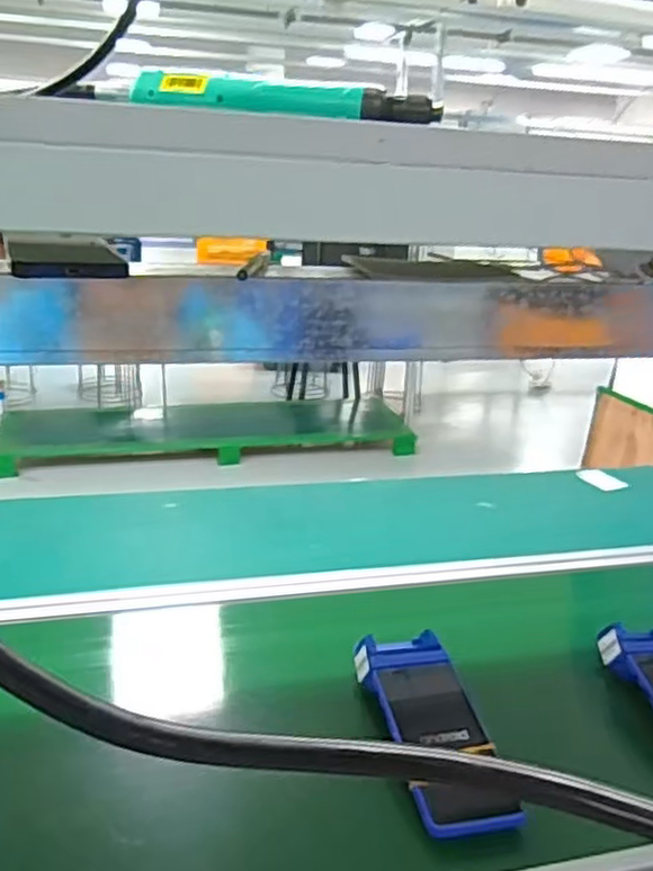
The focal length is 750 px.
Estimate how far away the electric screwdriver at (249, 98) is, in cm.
48.6
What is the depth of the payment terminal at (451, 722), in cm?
67.1
